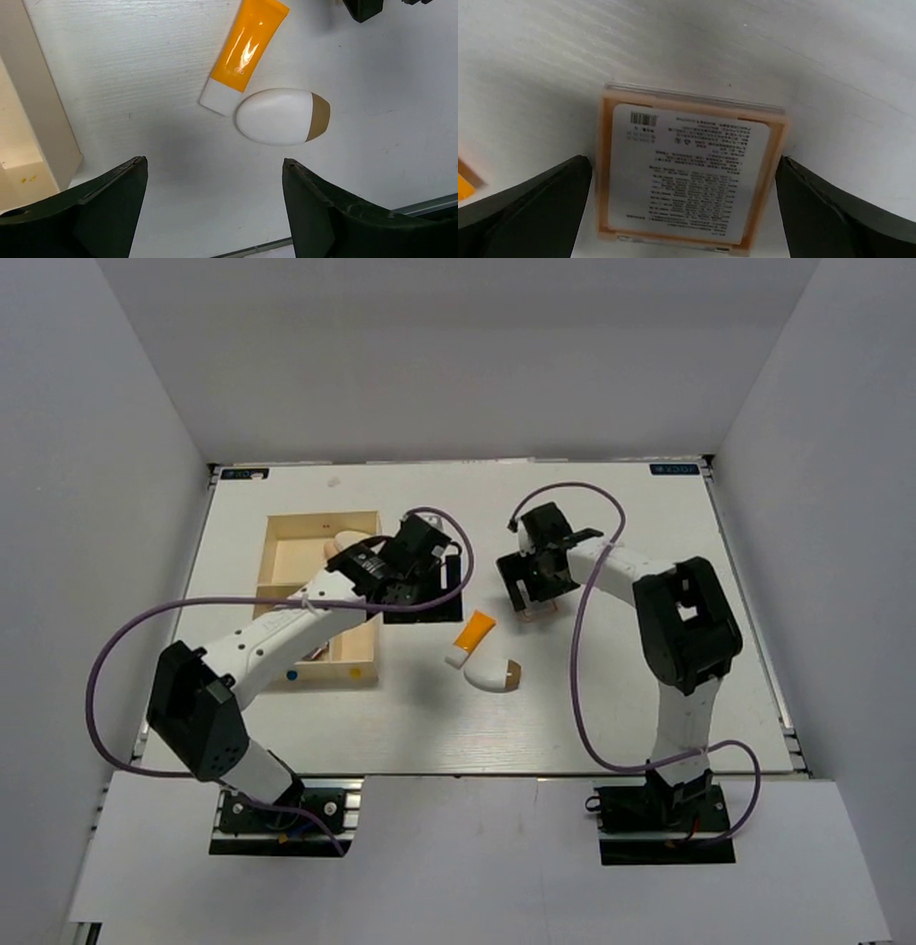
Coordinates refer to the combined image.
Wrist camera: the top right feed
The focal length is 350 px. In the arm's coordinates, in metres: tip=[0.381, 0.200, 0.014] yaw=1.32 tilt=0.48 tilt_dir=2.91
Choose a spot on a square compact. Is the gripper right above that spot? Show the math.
Square compact: pixel (688, 174)
Going straight down, the gripper lands at: (682, 164)
Gap right in the picture ~ 0.003 m
Gap up in the picture ~ 0.001 m
Picture right, in the arm's axes = (cos(yaw), sin(yaw)) = (cos(1.32), sin(1.32)) = (0.248, 0.969)
Picture up, in the arm's axes = (-sin(yaw), cos(yaw)) = (-0.969, 0.248)
Move = gap right * picture right + gap up * picture up = 0.003 * (0.248, 0.969) + 0.001 * (-0.969, 0.248) = (0.000, 0.003) m
Goal = tip + move = (0.381, 0.200) + (0.000, 0.003) = (0.381, 0.203) m
Distance to move = sqrt(0.000**2 + 0.003**2) = 0.003 m
Lined up (within 0.02 m)? 0.003 < 0.02, so yes
